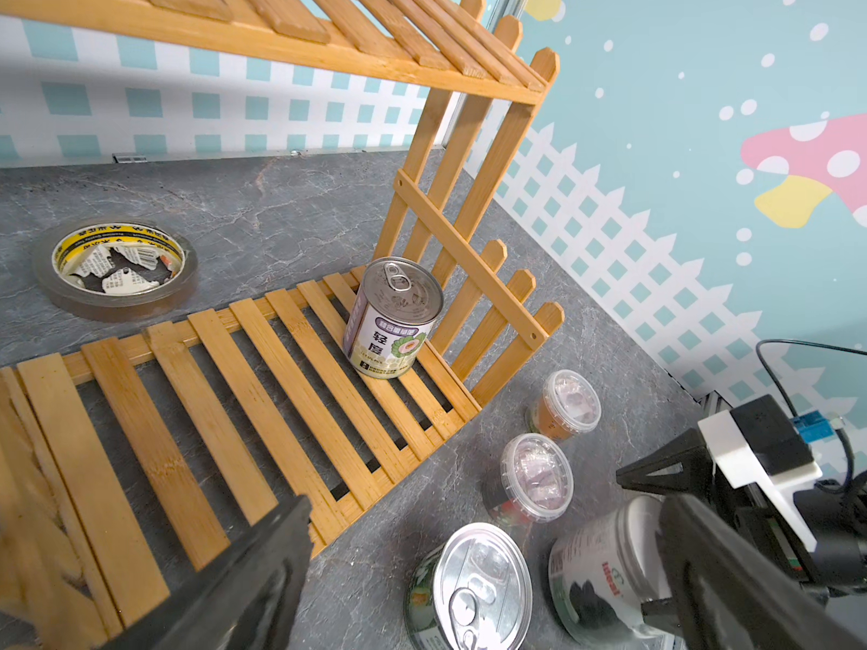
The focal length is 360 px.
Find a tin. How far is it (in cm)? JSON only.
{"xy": [398, 305], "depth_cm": 31.0}
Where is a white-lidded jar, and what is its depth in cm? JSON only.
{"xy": [564, 414], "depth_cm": 37.8}
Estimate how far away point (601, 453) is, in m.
0.458
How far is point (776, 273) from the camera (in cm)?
57.2
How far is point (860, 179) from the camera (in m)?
0.487
